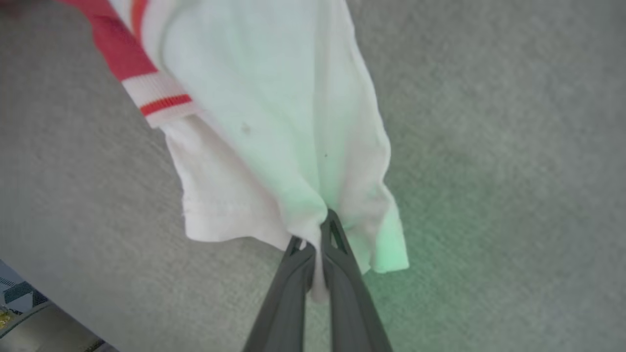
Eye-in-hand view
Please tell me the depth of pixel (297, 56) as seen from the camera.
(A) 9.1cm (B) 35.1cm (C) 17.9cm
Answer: A
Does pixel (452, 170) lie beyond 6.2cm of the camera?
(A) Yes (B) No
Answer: A
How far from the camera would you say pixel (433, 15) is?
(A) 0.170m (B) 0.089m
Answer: B
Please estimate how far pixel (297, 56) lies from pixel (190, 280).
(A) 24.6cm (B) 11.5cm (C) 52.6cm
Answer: B
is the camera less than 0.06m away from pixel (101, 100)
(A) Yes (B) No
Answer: B
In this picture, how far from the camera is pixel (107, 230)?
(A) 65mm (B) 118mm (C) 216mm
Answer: B
